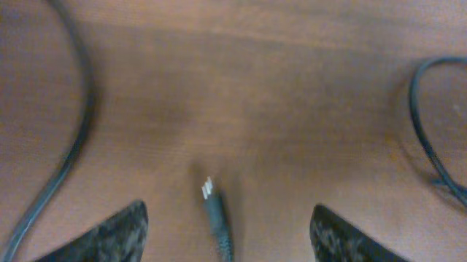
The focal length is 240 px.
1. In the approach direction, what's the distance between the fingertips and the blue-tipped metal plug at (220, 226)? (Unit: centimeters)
5.4
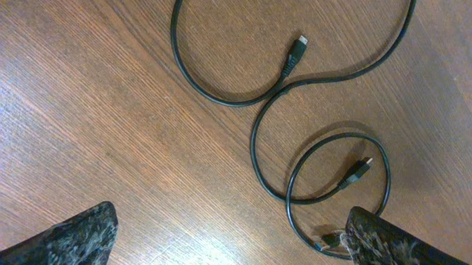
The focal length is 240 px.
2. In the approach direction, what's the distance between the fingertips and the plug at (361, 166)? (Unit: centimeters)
18.0
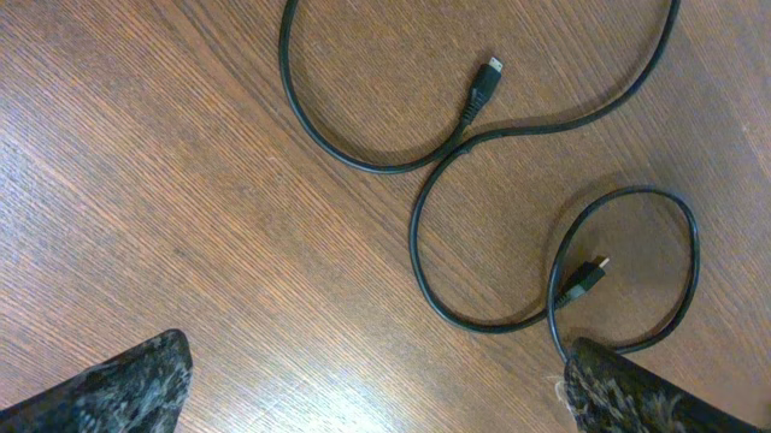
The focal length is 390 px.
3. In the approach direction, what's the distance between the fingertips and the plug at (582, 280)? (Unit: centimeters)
17.5
